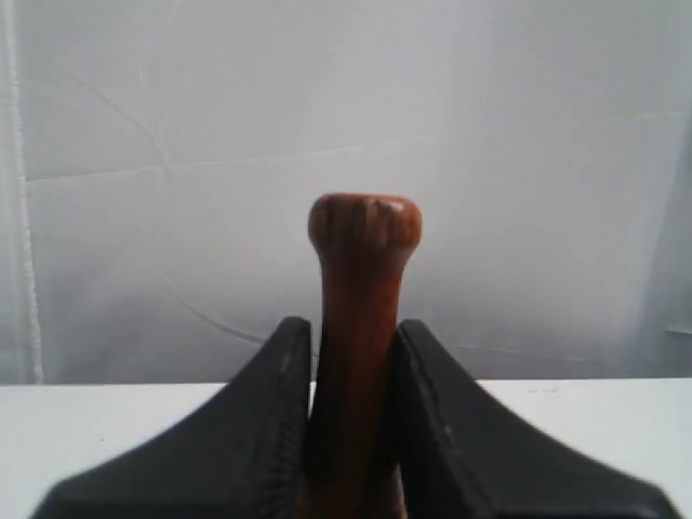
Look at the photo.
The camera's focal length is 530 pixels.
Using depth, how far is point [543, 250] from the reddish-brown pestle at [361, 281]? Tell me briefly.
roughly 17.1 in
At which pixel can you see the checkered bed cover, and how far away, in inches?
I can't see the checkered bed cover here.
